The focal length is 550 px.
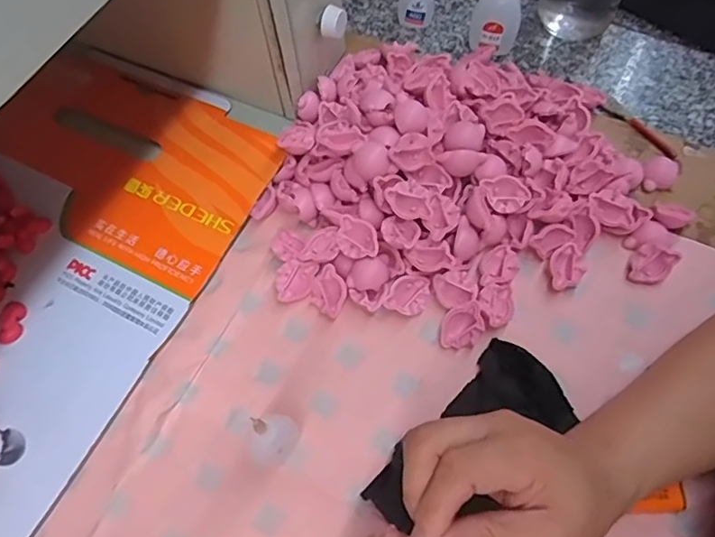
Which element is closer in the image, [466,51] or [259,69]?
[259,69]

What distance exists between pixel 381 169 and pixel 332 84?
12.1 centimetres

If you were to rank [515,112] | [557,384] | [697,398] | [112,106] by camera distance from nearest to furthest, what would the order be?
1. [697,398]
2. [557,384]
3. [515,112]
4. [112,106]

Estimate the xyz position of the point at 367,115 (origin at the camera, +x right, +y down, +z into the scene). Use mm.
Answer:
(7, -120, 424)

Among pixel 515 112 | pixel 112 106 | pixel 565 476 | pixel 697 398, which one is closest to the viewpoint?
pixel 565 476

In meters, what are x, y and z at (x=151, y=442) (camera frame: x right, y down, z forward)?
(-0.139, 0.116, 0.373)

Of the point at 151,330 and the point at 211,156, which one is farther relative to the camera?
the point at 211,156

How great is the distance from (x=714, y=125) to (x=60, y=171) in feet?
1.85

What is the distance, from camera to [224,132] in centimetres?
46.4

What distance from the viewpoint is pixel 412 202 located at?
0.41 meters

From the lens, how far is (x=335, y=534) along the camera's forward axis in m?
0.35

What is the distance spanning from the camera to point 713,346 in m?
0.33

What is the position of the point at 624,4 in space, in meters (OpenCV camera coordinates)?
(0.258, -0.255, 0.523)

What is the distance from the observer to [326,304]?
1.336 ft

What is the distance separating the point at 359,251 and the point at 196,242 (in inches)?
5.09

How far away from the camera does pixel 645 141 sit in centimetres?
46.5

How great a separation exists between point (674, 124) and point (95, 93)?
1.700 ft

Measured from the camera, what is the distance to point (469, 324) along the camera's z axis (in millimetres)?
391

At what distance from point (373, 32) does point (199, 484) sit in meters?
0.43

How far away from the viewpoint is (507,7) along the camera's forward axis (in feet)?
1.58

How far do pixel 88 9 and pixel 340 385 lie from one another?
269mm

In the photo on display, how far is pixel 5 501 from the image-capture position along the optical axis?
1.153 feet

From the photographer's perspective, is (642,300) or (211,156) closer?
(642,300)
